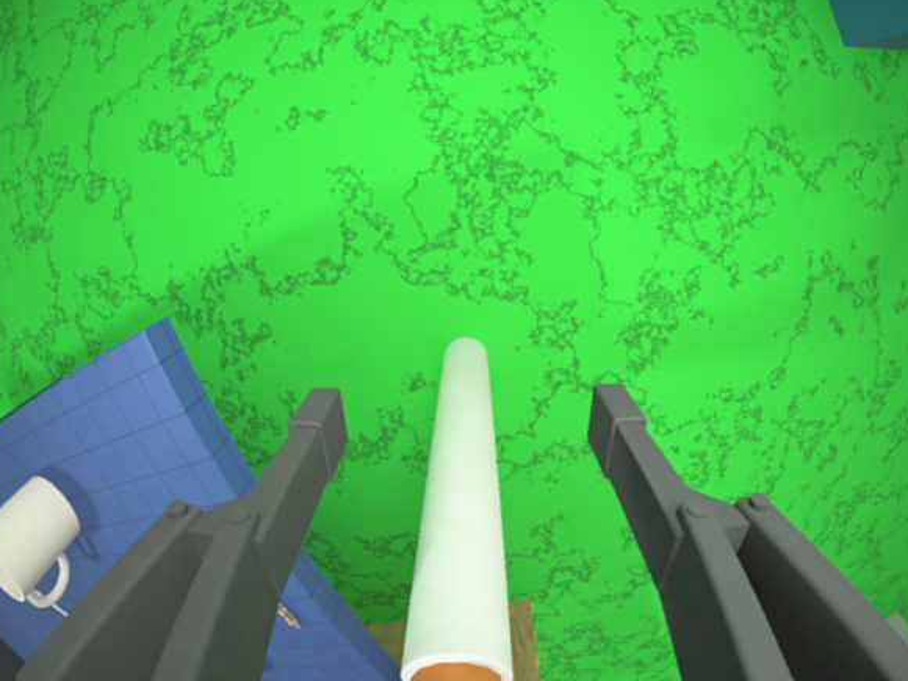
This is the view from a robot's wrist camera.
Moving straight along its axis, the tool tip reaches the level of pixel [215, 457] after eight centimetres.
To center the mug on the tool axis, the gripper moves thirty-four centimetres to the left and fourteen centimetres down.
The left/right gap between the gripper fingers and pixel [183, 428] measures seventeen centimetres to the left.
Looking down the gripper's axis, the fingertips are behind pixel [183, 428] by eight centimetres.
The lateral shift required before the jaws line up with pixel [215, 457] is fifteen centimetres to the left.
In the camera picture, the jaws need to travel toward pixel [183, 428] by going down.
